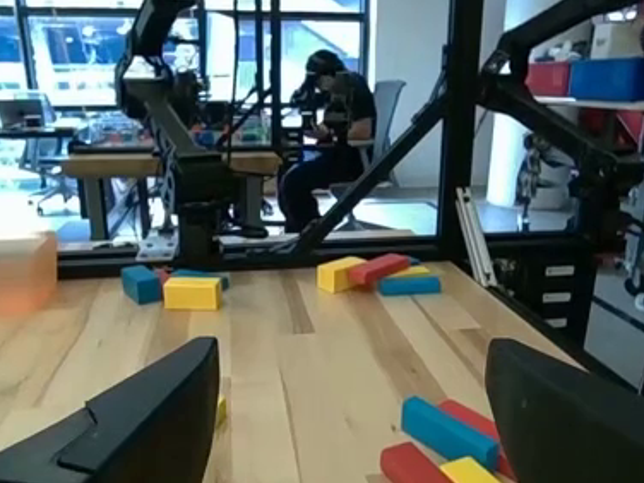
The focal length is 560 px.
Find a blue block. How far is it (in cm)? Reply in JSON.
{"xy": [441, 432], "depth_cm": 38.0}
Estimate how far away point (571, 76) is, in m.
3.311
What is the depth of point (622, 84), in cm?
301.5
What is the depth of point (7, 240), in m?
0.663
